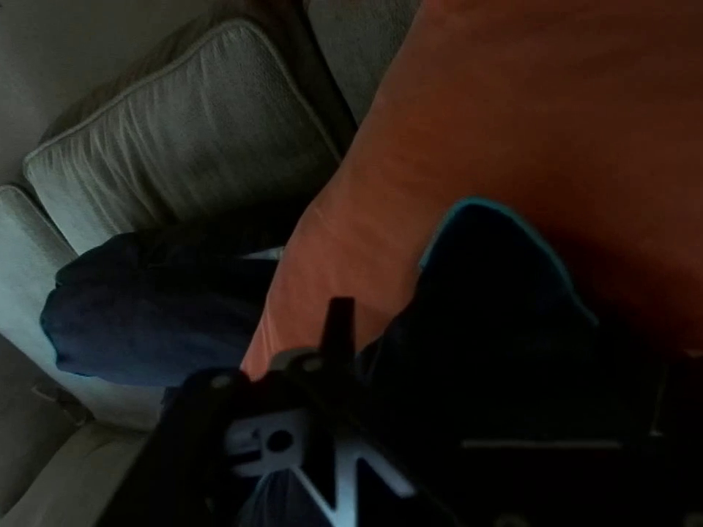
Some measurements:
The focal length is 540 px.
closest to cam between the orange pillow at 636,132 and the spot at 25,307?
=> The orange pillow at 636,132 sits closer.
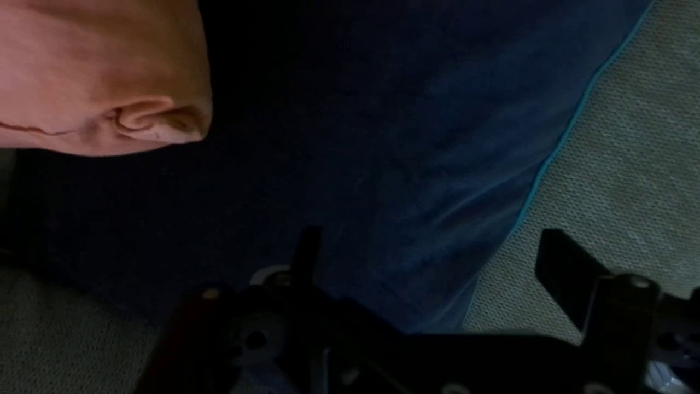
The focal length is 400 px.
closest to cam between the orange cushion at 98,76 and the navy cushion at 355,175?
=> The orange cushion sits closer.
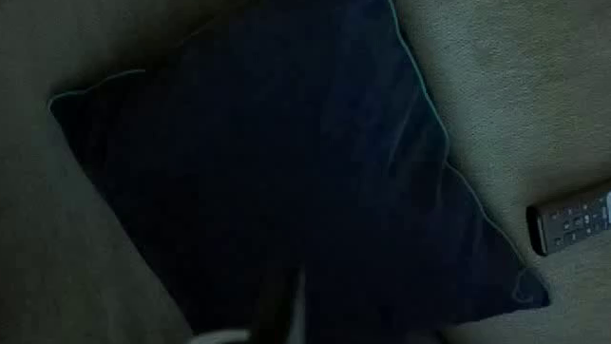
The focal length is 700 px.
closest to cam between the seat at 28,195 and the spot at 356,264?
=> The spot at 356,264 sits closer.
